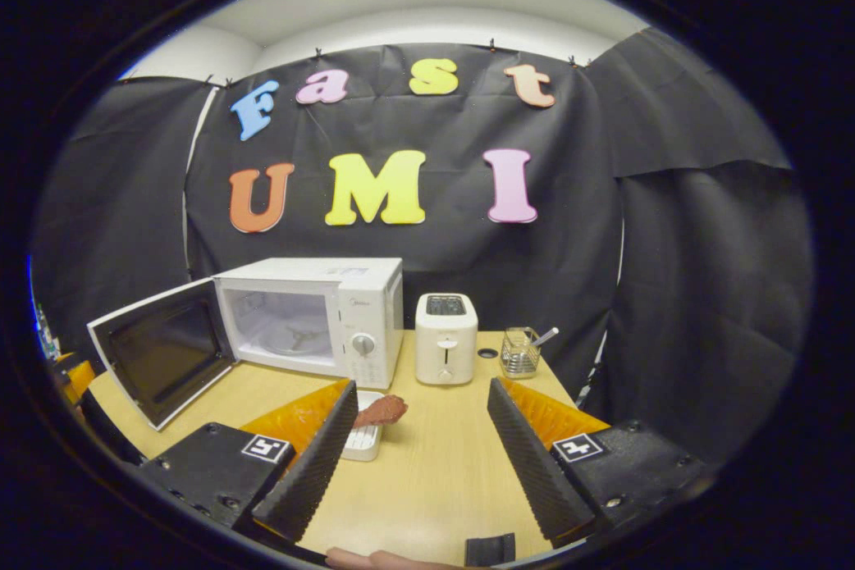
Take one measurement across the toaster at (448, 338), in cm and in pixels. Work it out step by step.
Real span ≈ 12.0 cm
Edge pixels: (415, 338), (475, 338)
Span in pixels = 475 − 415 = 60 px
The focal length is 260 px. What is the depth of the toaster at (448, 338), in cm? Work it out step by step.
Distance = focal length × real span / span in pixels = 260 × 12.0 / 60 = 52.0 cm
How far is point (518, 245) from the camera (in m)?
0.84
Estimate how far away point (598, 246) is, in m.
0.78
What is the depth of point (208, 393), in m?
0.39
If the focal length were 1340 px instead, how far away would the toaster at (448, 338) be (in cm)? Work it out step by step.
Distance = focal length × real span / span in pixels = 1340 × 12.0 / 60 = 268.0 cm
